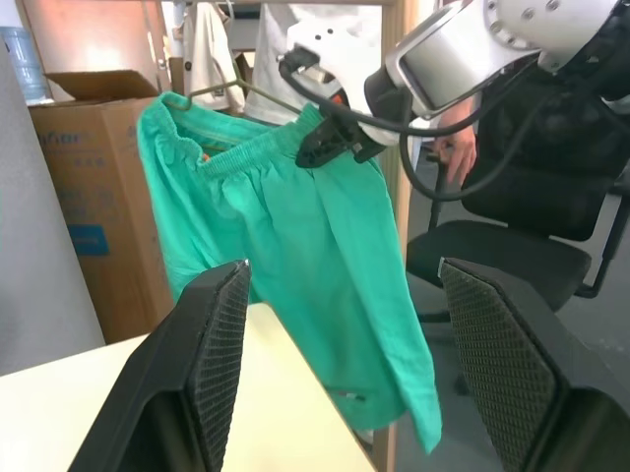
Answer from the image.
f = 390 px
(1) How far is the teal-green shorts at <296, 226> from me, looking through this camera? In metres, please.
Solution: About 0.400 m.
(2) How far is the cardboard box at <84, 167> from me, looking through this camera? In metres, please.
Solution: About 0.862 m.
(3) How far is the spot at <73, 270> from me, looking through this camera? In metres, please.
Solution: About 0.835 m.
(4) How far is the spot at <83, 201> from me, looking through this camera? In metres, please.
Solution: About 0.890 m.
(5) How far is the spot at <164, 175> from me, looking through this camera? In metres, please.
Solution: About 0.390 m.
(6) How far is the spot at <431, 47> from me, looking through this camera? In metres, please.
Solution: About 0.245 m.
